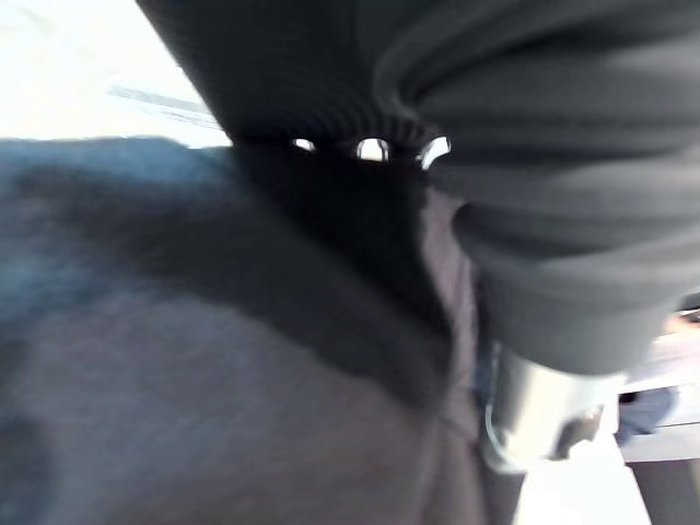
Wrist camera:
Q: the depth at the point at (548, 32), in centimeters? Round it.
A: 8 cm
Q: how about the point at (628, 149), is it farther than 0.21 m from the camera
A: no
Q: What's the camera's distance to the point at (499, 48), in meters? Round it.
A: 0.08 m
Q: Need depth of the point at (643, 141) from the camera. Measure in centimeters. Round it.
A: 8 cm
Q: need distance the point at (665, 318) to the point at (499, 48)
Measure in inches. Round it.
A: 4 in
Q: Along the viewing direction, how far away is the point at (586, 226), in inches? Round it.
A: 4 in
